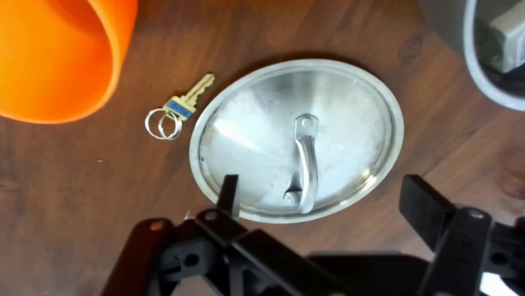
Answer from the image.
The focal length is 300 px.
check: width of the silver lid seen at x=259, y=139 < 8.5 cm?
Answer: No
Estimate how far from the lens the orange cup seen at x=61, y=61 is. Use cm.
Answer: 16.4 cm
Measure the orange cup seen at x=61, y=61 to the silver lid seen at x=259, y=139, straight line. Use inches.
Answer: 5.8 in
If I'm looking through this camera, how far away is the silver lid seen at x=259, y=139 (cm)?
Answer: 26.1 cm
